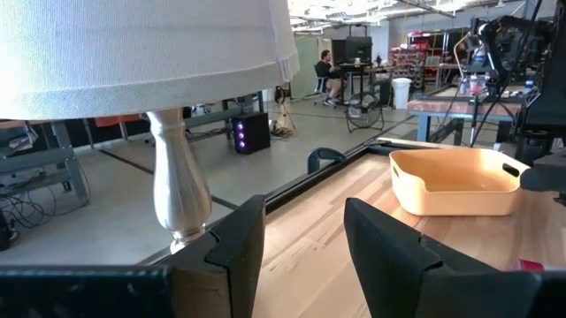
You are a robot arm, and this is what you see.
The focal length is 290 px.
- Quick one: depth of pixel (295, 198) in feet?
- 1.9 feet
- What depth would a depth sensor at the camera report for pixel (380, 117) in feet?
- 14.7 feet
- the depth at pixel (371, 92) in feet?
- 15.5 feet
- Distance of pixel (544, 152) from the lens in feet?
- 1.9 feet
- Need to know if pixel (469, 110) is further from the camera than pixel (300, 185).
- Yes
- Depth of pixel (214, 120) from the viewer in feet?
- 11.9 feet
